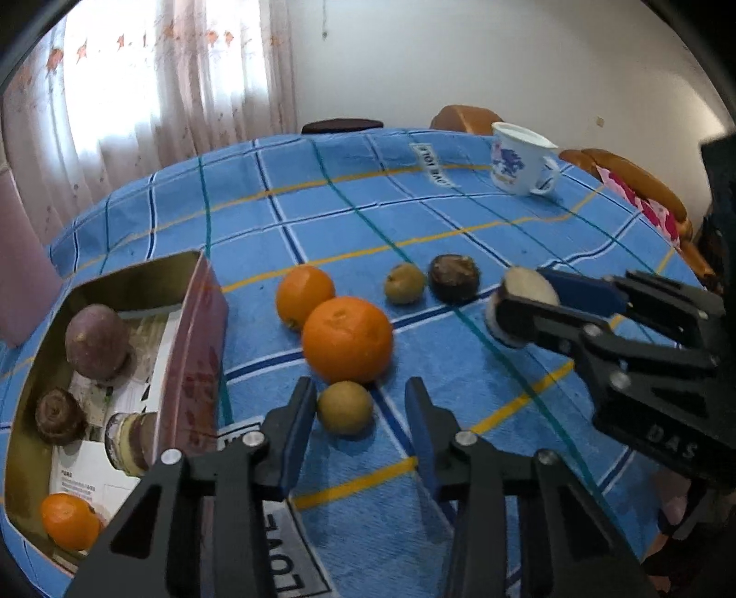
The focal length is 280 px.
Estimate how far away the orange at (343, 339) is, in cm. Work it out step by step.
Physical size: about 4.4 cm
Endpoints: (302, 341), (392, 338)
Size in the image = sqrt((392 - 302)^2 + (341 - 338)^2) = 90 px
Depth = focal length * physical size / size in the image = 280 * 4.4 / 90 = 13.7 cm
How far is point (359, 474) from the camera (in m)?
0.112
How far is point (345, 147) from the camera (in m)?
0.331
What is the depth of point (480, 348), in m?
0.161
